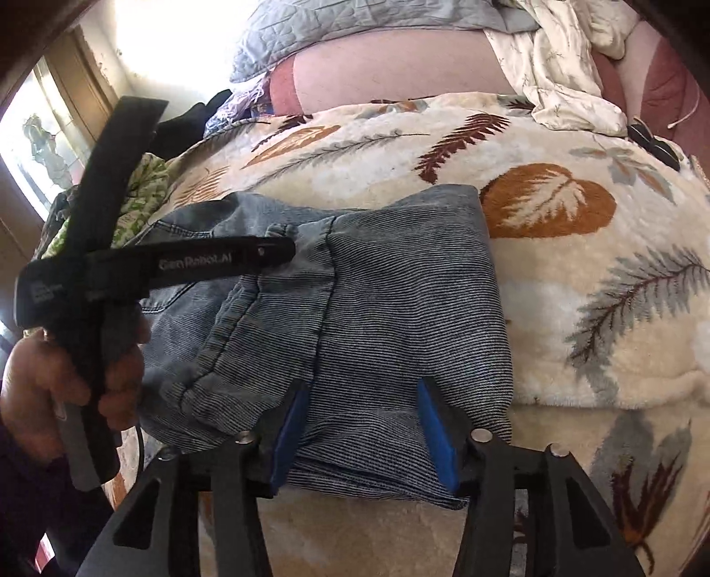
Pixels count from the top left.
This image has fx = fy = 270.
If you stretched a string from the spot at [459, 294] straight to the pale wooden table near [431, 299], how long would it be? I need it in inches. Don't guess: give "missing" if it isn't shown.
missing
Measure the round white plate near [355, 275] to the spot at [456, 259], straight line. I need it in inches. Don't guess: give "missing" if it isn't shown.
missing
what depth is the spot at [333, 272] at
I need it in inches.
Around 6.1 in
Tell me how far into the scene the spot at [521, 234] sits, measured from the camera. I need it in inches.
Around 6.5 in
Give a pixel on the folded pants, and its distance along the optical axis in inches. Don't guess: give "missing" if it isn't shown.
[391, 289], 5.4 in
